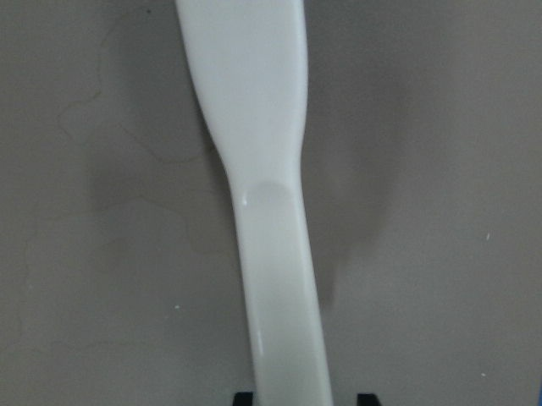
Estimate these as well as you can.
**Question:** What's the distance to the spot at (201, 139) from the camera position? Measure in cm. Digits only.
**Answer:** 17.9

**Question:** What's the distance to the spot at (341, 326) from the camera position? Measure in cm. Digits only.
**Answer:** 20.8

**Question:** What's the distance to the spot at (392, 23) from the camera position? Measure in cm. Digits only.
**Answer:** 17.2

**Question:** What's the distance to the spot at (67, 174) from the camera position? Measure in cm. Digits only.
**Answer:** 18.0

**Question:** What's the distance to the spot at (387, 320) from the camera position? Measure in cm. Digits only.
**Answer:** 20.9

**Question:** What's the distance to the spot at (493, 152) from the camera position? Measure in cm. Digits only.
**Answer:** 18.9

